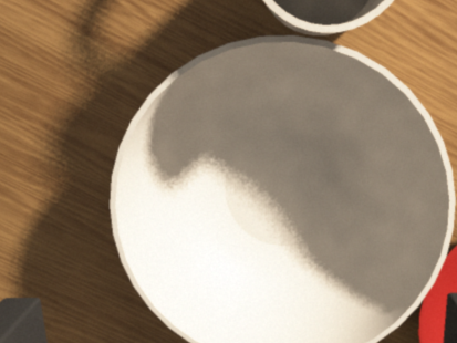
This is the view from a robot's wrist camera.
TCP lateral offset to the bowl seen at (282, 201): Right: 1 cm
fingertip-to-spot at (343, 114) displacement: Right: 5 cm, then up: 2 cm, then forward: 23 cm
forward gap from the gripper tips along the gripper's pointing direction to the bowl seen at (282, 201): 24 cm
the spot at (300, 21) alignment move from the gripper axis: Right: 2 cm, then up: 7 cm
the spot at (300, 21) ahead of fingertips along the tool axis: 14 cm
the spot at (269, 166) observed depth: 37 cm
